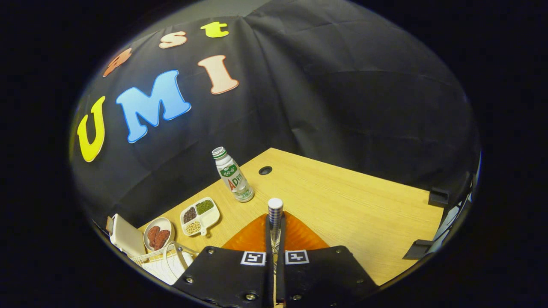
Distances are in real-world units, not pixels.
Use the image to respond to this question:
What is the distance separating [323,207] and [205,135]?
0.62 m

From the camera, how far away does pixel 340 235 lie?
0.23 metres

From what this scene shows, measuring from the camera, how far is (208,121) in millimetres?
619

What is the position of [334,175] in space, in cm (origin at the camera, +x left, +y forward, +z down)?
(-17.3, 40.2, 5.6)

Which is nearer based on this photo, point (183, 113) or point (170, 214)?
point (170, 214)

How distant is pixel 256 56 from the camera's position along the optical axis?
0.68 metres

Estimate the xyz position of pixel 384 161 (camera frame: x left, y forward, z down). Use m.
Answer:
(-0.580, 0.597, 0.015)

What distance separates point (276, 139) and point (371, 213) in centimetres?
75.7

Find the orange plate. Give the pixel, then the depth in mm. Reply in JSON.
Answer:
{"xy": [257, 237], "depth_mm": 90}

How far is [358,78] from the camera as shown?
47.1 centimetres

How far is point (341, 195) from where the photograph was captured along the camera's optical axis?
32.5cm

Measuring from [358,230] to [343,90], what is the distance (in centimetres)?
68.1

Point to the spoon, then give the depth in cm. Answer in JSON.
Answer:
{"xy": [275, 214], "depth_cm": 11.0}

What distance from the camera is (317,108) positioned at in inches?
28.47

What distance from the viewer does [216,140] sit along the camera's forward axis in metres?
0.66

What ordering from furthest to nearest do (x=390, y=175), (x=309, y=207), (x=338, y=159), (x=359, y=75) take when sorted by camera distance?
(x=338, y=159), (x=390, y=175), (x=359, y=75), (x=309, y=207)

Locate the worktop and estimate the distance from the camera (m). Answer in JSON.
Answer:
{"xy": [342, 201], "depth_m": 0.307}

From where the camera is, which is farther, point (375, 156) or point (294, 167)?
point (375, 156)

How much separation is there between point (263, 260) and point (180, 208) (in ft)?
1.82

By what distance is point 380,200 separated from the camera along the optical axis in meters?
0.26
